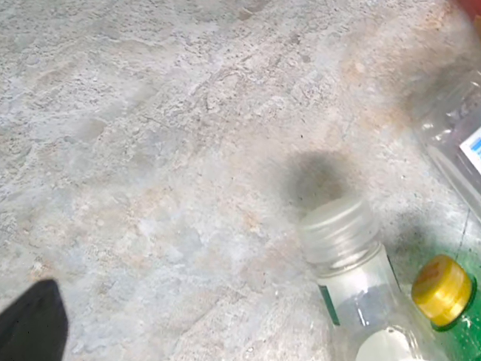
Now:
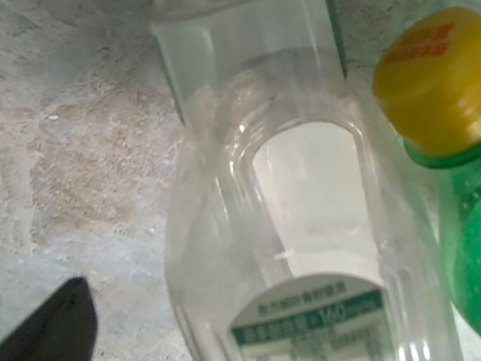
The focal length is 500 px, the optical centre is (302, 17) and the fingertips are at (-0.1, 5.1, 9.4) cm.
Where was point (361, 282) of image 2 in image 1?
out of view
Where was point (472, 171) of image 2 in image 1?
[459, 331]
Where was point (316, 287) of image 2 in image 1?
out of view
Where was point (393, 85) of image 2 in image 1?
[419, 294]
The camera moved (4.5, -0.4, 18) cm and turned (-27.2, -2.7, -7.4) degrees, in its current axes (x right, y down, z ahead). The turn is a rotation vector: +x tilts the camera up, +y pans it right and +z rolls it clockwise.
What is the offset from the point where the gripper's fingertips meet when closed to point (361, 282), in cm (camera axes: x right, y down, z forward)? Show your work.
Same point in image 1: out of view, so can't triangulate
Estimated depth ≈ 9.2 cm
Right of the camera ≈ 1.1 cm
Down from the camera ≈ 4.6 cm
Offset = (right, down, depth) − fingertips = (1.1, 4.6, 9.2) − (-0.1, 5.1, 9.4) = (1.2, -0.5, -0.2) cm
Would closing now pinch that exact spot? yes
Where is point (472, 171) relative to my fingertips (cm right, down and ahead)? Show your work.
Same point in image 1: (459, 331)
Lens distortion: small, but non-square pixels can throw off triangulation
Estimated depth ≈ 10.7 cm
Right of the camera ≈ 3.6 cm
Down from the camera ≈ 3.1 cm
Offset = (right, down, depth) − fingertips = (3.6, 3.1, 10.7) − (-0.1, 5.1, 9.4) = (3.7, -2.0, 1.3) cm
Would closing now pinch that exact spot? no
